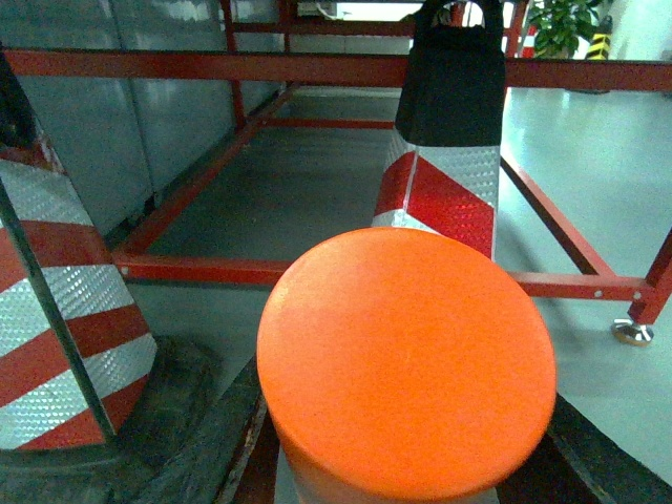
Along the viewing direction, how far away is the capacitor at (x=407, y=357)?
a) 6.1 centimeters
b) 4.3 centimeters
a
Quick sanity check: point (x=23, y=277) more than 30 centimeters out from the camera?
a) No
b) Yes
b
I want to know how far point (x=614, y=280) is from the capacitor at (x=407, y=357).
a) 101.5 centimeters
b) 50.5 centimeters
a
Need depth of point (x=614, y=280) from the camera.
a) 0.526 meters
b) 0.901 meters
b
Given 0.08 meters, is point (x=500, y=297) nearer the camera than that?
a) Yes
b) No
a
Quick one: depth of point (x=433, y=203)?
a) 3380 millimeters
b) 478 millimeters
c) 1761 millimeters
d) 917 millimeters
b
